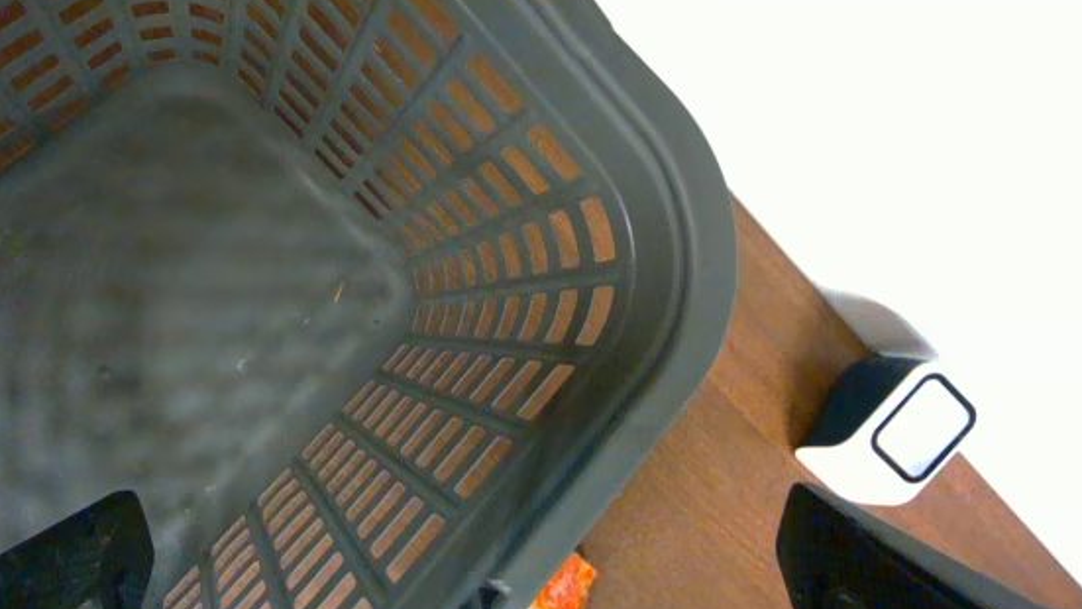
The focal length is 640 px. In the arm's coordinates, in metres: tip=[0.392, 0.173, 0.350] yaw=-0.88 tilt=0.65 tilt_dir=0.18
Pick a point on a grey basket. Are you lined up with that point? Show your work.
Grey basket: at (317, 289)
Where the gripper would land if it went straight down: (284, 397)
Error right in the picture ≈ 0.019 m
Error up in the picture ≈ 0.071 m
Picture right, in the arm's axes = (cos(yaw), sin(yaw)) = (cos(-0.88), sin(-0.88)) = (0.637, -0.771)
Picture up, in the arm's axes = (-sin(yaw), cos(yaw)) = (0.771, 0.637)
Move = error right × picture right + error up × picture up = 0.019 × (0.637, -0.771) + 0.071 × (0.771, 0.637) = (0.067, 0.031) m
Target = tip + move = (0.392, 0.173) + (0.067, 0.031) = (0.459, 0.204) m
Distance to move = √(0.067² + 0.031²) = 0.074 m
Lined up (within 0.02 m)? 0.074 ≥ 0.02, so no
